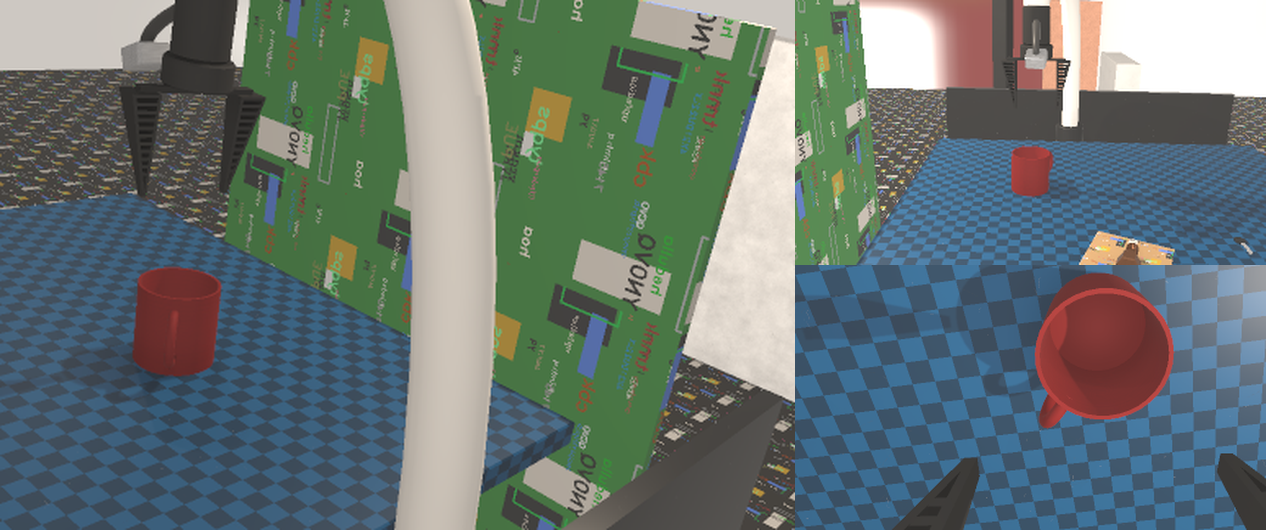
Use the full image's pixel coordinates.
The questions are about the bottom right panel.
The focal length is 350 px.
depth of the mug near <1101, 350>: 12 inches
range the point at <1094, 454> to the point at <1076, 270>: 7 inches
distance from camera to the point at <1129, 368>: 11 inches
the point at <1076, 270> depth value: 11 inches
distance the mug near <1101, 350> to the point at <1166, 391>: 3 inches
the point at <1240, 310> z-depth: 11 inches
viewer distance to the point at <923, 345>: 13 inches
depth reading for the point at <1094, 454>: 14 inches
